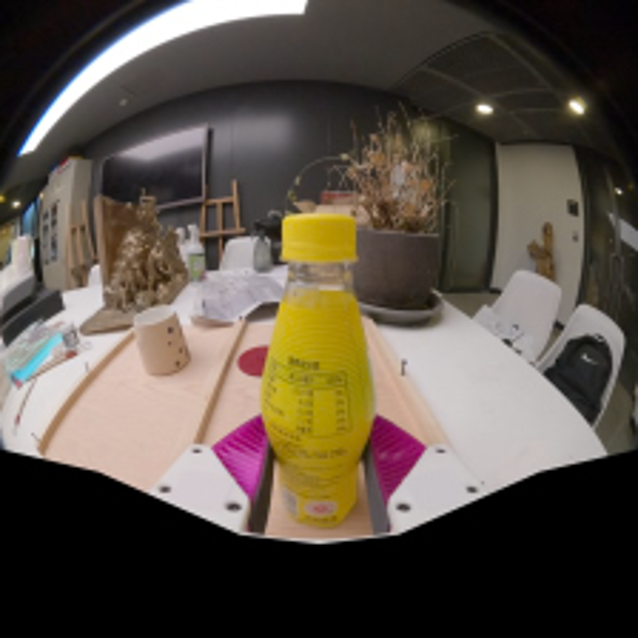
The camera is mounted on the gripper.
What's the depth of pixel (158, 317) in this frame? I'd estimate 38.6 cm.
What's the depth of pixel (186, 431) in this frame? I'd estimate 23.5 cm.
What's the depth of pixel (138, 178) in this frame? I'd estimate 184.6 cm.
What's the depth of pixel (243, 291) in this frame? I'd estimate 73.5 cm.
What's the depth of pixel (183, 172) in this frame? I'd estimate 196.2 cm.
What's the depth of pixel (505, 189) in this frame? I'd estimate 268.6 cm.
